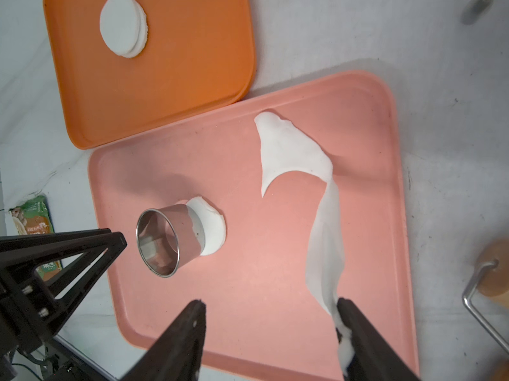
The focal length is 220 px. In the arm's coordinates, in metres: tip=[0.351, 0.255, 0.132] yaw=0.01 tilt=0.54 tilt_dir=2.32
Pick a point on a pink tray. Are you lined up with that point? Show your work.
Pink tray: pixel (254, 263)
Spot straight below the gripper: (318, 238)
Gap right in the picture ≈ -0.067 m
Gap up in the picture ≈ -0.033 m
Picture right, in the arm's axes = (cos(yaw), sin(yaw)) = (cos(0.01), sin(0.01)) = (1.000, 0.010)
Picture up, in the arm's axes = (-sin(yaw), cos(yaw)) = (-0.010, 1.000)
Move = gap right × picture right + gap up × picture up = -0.067 × (1.000, 0.010) + (-0.033) × (-0.010, 1.000) = (-0.067, -0.034) m
Target = tip + move = (0.351, 0.255) + (-0.067, -0.034) = (0.284, 0.221) m
Distance to move = √((-0.067)² + (-0.034)²) = 0.075 m
Lined up (within 0.02 m)? 0.075 ≥ 0.02, so no
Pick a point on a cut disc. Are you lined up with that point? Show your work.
Cut disc: pixel (213, 229)
Spot straight below the gripper: (318, 238)
Gap right in the picture ≈ -0.116 m
Gap up in the picture ≈ -0.003 m
Picture right, in the arm's axes = (cos(yaw), sin(yaw)) = (cos(0.01), sin(0.01)) = (1.000, 0.010)
Picture up, in the arm's axes = (-sin(yaw), cos(yaw)) = (-0.010, 1.000)
Move = gap right × picture right + gap up × picture up = -0.116 × (1.000, 0.010) + (-0.003) × (-0.010, 1.000) = (-0.116, -0.004) m
Target = tip + move = (0.351, 0.255) + (-0.116, -0.004) = (0.235, 0.251) m
Distance to move = √((-0.116)² + (-0.004)²) = 0.116 m
Lined up (within 0.02 m)? 0.116 ≥ 0.02, so no
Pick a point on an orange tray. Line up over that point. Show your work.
Orange tray: pixel (188, 62)
Spot straight below the gripper: (318, 238)
Gap right in the picture ≈ -0.142 m
Gap up in the picture ≈ 0.168 m
Picture right, in the arm's axes = (cos(yaw), sin(yaw)) = (cos(0.01), sin(0.01)) = (1.000, 0.010)
Picture up, in the arm's axes = (-sin(yaw), cos(yaw)) = (-0.010, 1.000)
Move = gap right × picture right + gap up × picture up = -0.142 × (1.000, 0.010) + 0.168 × (-0.010, 1.000) = (-0.144, 0.167) m
Target = tip + move = (0.351, 0.255) + (-0.144, 0.167) = (0.207, 0.422) m
Distance to move = √((-0.144)² + 0.167²) = 0.221 m
Lined up before moving (within 0.02 m)? 0.221 ≥ 0.02, so no
